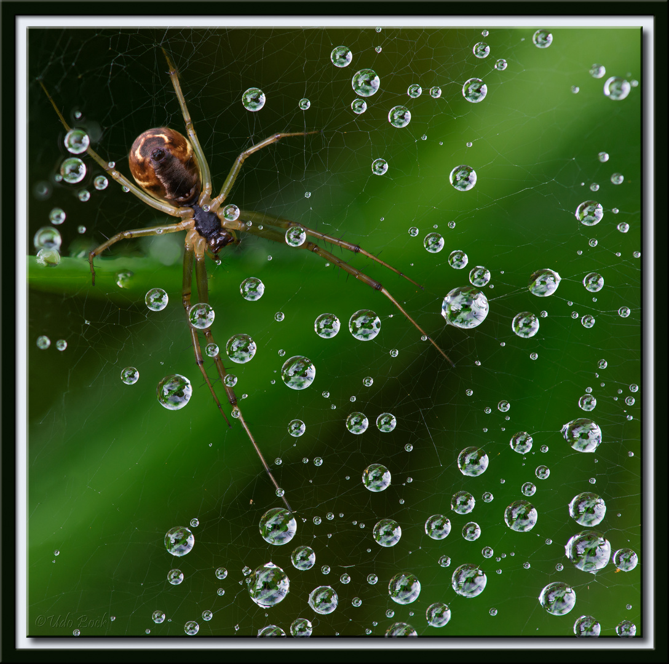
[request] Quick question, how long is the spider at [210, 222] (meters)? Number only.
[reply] 0.019
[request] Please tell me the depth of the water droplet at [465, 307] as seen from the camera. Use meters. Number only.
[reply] 0.014
